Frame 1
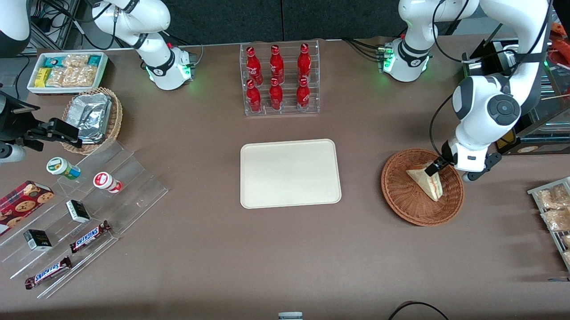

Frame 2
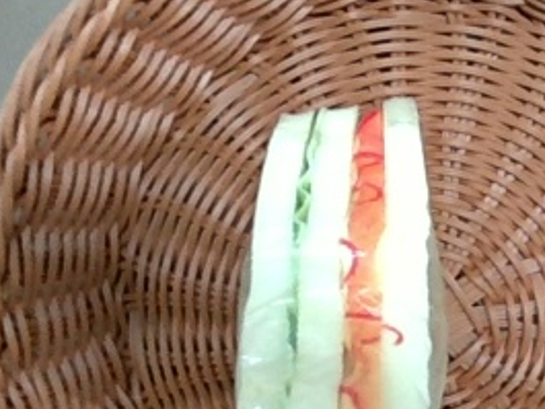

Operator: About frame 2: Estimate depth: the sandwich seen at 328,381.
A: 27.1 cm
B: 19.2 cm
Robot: B: 19.2 cm
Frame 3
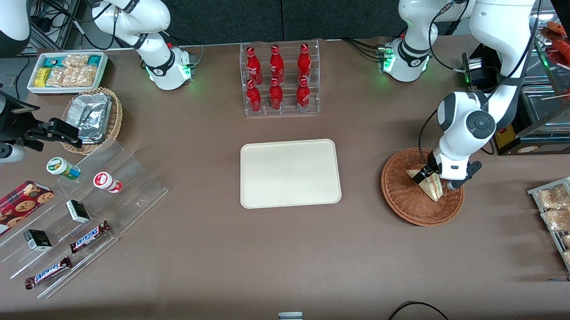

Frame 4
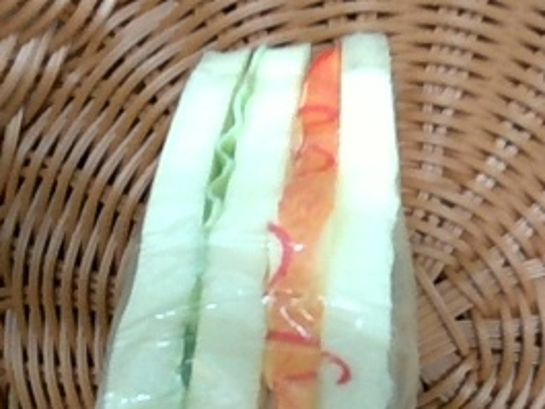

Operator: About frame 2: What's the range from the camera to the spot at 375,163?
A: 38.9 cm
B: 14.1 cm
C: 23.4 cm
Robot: C: 23.4 cm
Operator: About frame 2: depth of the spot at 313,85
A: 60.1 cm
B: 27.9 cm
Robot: B: 27.9 cm
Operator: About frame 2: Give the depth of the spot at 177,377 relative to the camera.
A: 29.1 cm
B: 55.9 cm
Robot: A: 29.1 cm
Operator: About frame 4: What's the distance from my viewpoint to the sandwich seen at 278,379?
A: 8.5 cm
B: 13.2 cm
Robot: B: 13.2 cm
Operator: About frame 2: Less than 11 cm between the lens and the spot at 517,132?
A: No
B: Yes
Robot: A: No
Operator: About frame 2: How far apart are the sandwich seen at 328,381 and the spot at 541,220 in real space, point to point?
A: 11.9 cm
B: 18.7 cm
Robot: A: 11.9 cm
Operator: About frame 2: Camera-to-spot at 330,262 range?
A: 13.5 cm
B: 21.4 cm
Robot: B: 21.4 cm
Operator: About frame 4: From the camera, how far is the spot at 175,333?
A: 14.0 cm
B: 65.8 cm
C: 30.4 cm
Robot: A: 14.0 cm
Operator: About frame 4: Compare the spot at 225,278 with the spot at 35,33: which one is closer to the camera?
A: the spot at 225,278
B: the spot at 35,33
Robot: A: the spot at 225,278
